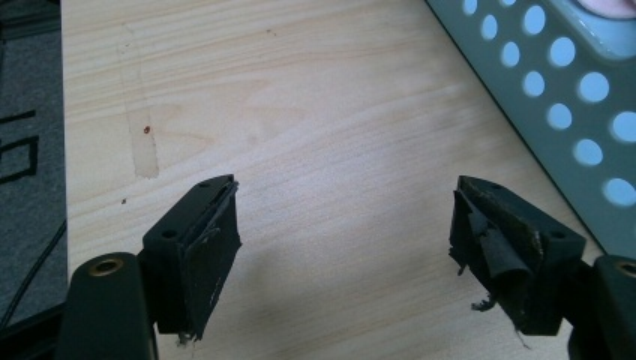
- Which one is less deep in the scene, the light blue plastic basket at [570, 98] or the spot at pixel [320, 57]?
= light blue plastic basket at [570, 98]
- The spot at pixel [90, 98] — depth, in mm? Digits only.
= 155
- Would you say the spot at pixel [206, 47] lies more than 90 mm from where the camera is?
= yes
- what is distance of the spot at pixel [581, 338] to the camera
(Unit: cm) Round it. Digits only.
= 6
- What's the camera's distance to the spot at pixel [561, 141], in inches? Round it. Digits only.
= 5
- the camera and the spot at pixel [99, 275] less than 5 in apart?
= yes
